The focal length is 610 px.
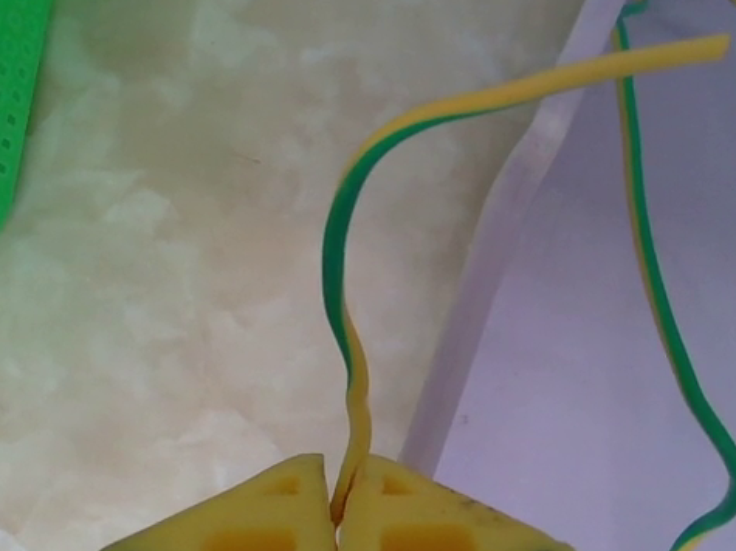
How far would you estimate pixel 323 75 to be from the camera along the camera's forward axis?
0.620 feet

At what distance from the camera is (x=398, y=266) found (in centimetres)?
18.3

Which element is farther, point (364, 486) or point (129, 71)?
point (129, 71)

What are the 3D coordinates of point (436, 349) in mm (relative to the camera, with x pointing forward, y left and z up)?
(180, -20, -21)

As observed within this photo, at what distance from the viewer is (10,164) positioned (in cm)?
17.7

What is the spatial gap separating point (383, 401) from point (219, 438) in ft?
0.168

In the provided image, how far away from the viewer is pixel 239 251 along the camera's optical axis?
187 millimetres

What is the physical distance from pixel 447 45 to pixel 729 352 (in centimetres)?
12.1

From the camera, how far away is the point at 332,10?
190 mm

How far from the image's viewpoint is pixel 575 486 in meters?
0.176

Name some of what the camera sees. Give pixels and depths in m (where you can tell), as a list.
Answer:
- lavender basket [505, 253]: 0.180 m
- held yellow-green cable [335, 284]

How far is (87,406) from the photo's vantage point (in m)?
0.186

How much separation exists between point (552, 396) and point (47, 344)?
0.155m

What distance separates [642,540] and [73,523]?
6.59 inches

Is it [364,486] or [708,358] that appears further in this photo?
[708,358]

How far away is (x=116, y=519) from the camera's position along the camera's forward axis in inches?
7.24

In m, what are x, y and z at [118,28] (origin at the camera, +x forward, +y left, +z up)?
(0.194, 0.082, 0.081)

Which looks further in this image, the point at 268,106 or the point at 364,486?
the point at 268,106
